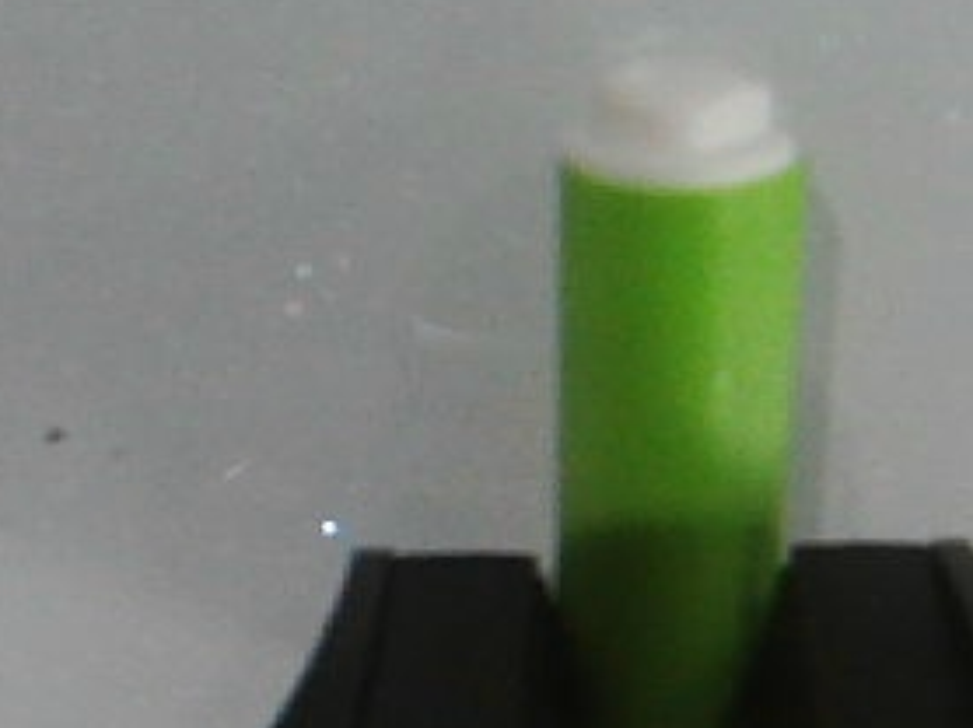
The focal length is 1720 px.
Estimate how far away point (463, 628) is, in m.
0.100
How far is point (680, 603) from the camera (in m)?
0.105
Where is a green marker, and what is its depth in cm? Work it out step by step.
Location: (684, 173)
Edge pixels: (558, 578), (775, 580)
Span in pixels = sqrt((775 - 558)**2 + (580 - 578)**2) = 217 px
True span ~ 1.3 cm
Distance from the camera = focal length * true span / span in pixels = 1720 * 1.3 / 217 = 10.3 cm
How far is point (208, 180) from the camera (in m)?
0.114
